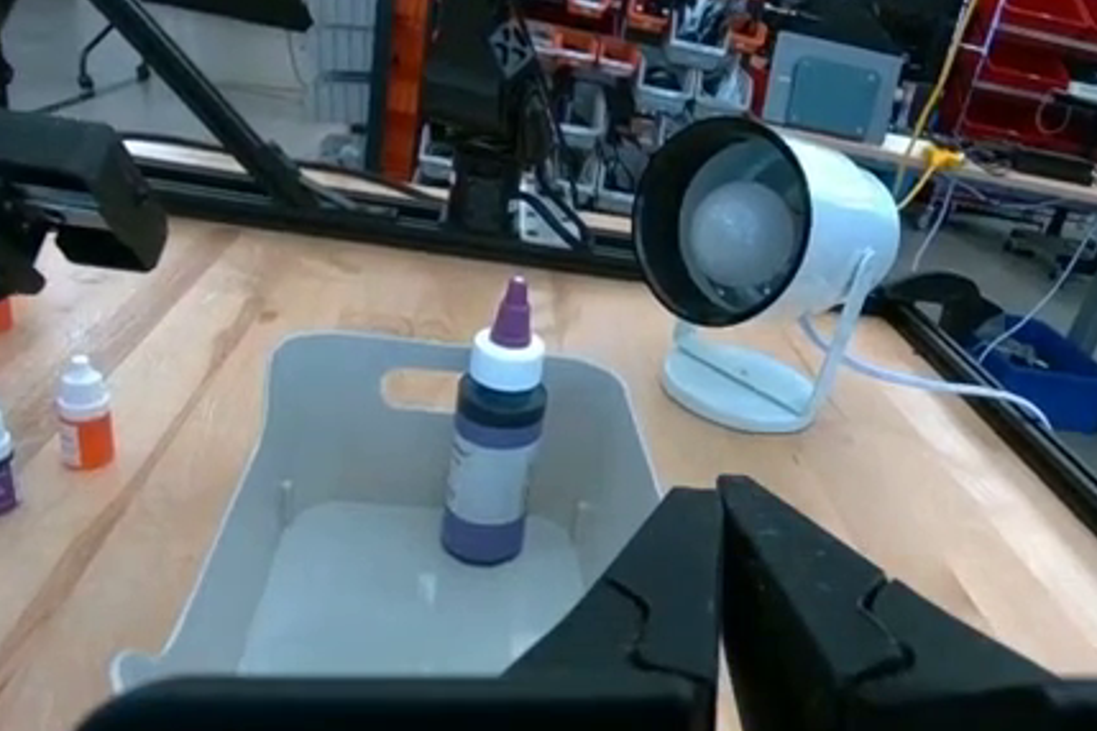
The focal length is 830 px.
<question>If a sonar at the camera pinged, whose echo would come back last, the bottle at pixel (497, 394) or the lamp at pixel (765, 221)?
Options: the bottle | the lamp</question>
<answer>the lamp</answer>
<question>From the camera's viewpoint, on which side of the bottle at pixel (497, 394) is the lamp not located: left or right?
Options: left | right</question>
<answer>left</answer>
<question>If this photo were rotated 90 degrees clockwise, would the lamp end up nearer the bottom or top?
Options: top | bottom</question>
<answer>bottom</answer>
<question>In a y-up frame laid over the photo, is the y component of the offset vector from the lamp toward the bottle at pixel (497, 394) positive or negative?
Options: positive | negative</question>
<answer>negative</answer>
